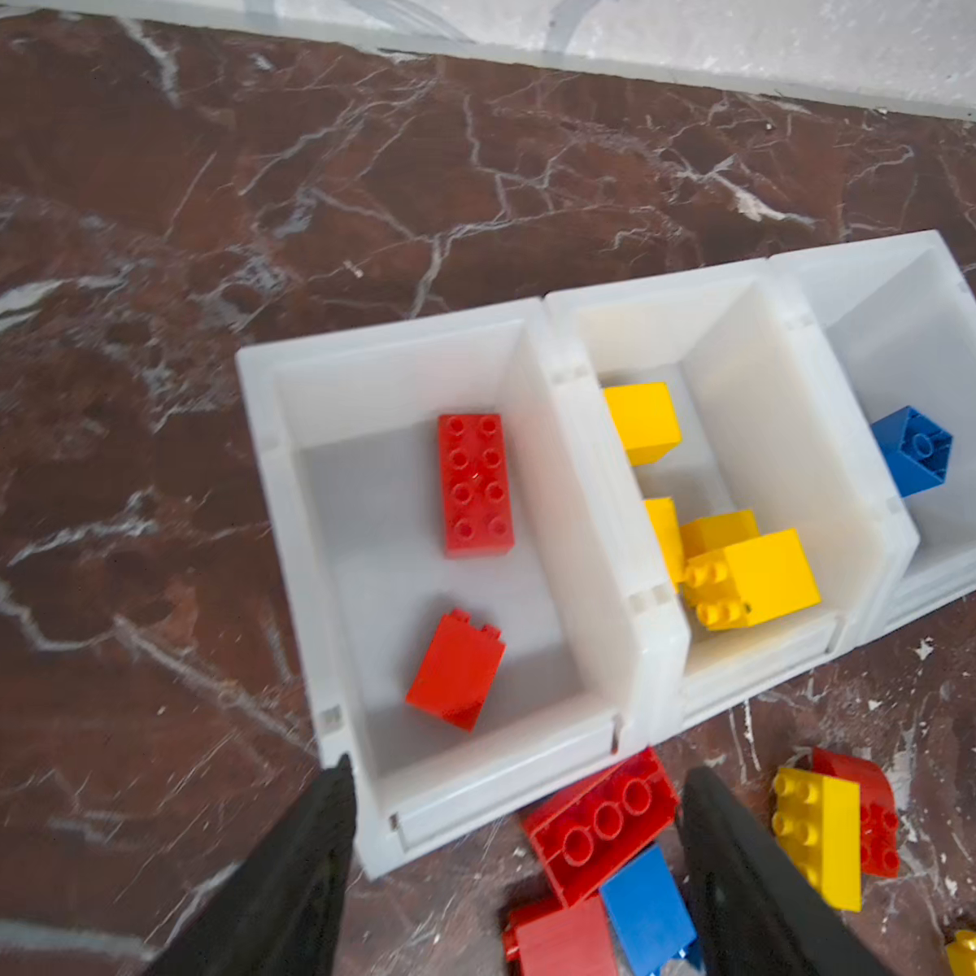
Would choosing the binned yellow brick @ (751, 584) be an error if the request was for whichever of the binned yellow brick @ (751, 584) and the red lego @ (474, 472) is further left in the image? yes
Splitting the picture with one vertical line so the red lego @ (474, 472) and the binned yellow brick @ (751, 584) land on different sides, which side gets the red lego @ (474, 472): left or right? left
